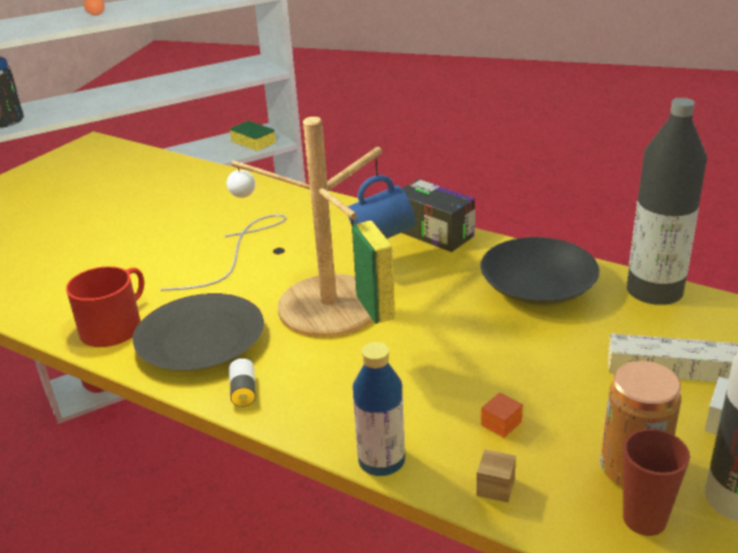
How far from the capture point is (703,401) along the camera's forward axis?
109.7 cm

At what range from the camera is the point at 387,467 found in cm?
101.5

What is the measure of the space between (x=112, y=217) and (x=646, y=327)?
97.1cm

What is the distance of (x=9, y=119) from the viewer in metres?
1.87

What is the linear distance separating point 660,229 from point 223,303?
0.66 metres

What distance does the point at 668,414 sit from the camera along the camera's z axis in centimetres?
91.3

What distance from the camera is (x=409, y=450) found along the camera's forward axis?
3.460 ft

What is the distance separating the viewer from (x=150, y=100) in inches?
78.00

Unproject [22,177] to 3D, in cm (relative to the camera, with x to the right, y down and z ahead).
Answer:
(-69.8, -20.0, 177.0)

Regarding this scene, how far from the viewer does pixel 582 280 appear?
132.4 centimetres

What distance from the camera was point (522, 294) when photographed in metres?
1.32

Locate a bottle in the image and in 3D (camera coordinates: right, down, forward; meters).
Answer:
(667, 208), at (0.426, -0.097, 1.195)

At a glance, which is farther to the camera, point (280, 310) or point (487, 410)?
point (280, 310)

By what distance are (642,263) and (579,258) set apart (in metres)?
0.12

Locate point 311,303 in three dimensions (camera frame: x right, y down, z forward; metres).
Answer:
(-0.086, 0.042, 1.311)

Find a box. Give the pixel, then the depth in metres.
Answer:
[440,215], 1.419 metres

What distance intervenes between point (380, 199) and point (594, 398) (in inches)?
17.74

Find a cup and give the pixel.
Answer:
(651, 487)

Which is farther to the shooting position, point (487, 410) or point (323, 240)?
point (323, 240)
